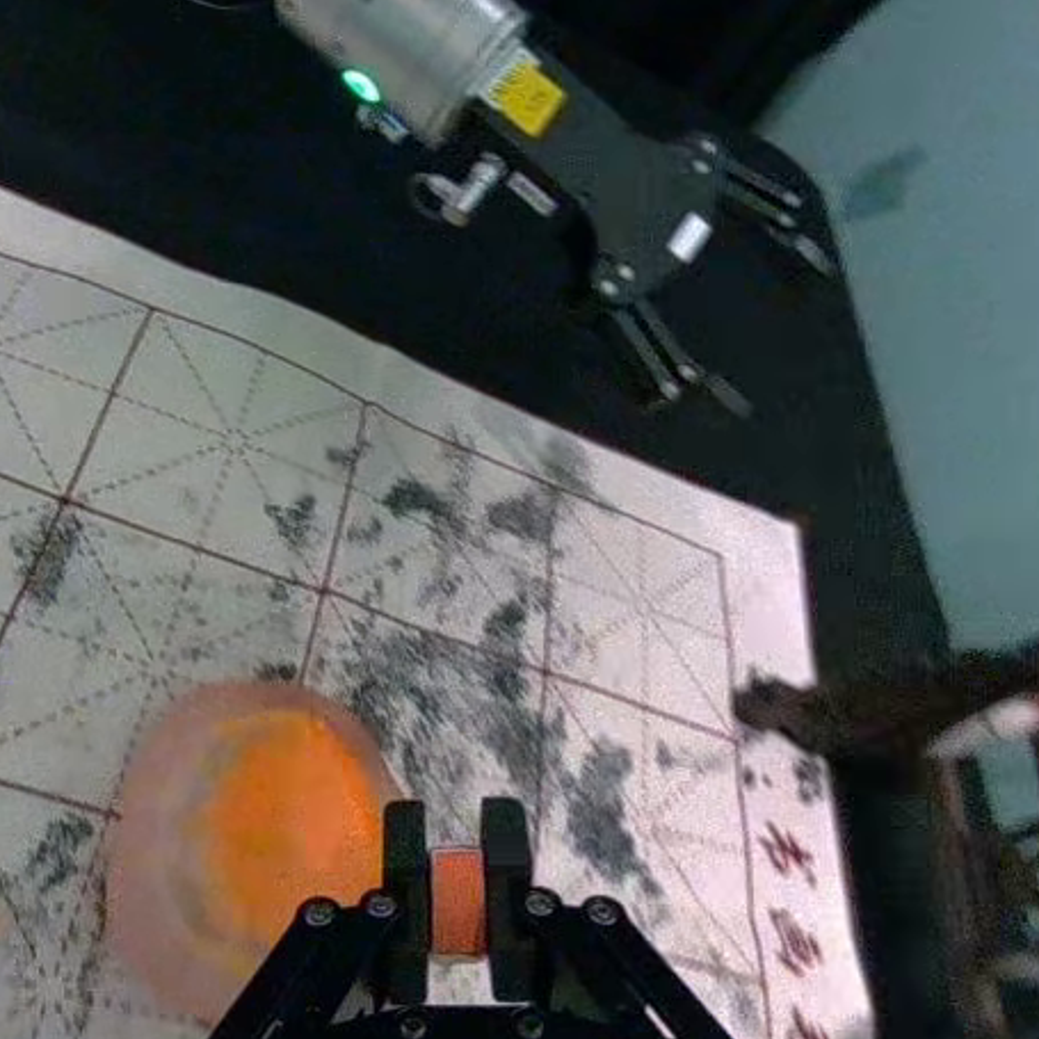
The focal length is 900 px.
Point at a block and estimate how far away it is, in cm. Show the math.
Pixel: (460, 898)
Opposite edges: (457, 848), (457, 957)
Size in pixels = 957 - 848 = 109 px
True size ≈ 1.7 cm
Distance from the camera = focal length × true size / size in pixels = 900 × 1.7 / 109 = 14.0 cm
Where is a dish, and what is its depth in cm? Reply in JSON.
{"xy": [234, 846], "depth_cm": 27.3}
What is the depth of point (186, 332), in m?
0.379
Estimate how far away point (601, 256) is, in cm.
31.8
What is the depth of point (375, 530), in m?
0.370
